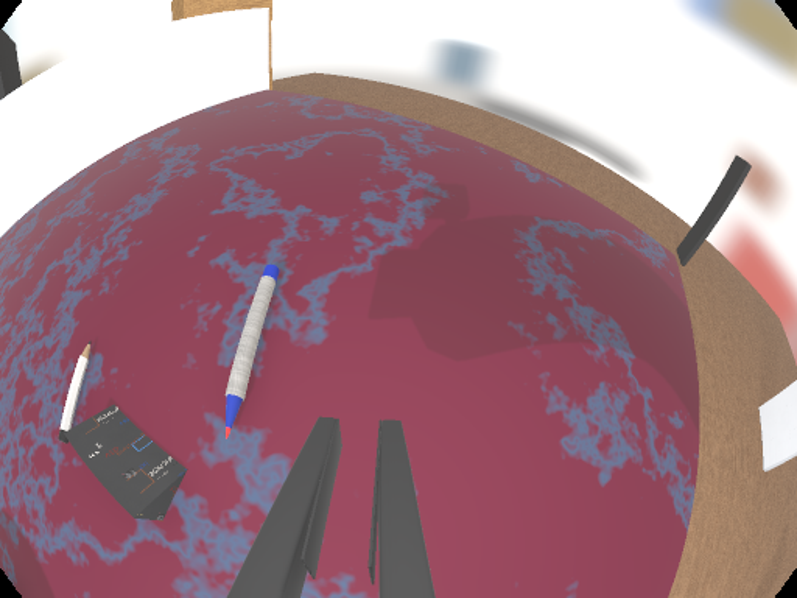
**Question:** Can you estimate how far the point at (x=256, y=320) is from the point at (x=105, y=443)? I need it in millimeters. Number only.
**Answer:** 146

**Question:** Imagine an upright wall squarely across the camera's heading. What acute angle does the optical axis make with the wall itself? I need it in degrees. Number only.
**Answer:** 40

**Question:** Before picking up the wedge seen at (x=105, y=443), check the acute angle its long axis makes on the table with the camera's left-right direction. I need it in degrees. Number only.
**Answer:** 18

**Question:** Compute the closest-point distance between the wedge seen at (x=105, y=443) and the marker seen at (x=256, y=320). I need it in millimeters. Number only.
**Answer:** 37

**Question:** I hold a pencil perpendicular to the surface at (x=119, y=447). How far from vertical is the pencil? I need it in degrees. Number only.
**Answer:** 36

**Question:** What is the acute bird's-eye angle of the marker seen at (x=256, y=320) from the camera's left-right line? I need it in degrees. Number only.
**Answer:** 89

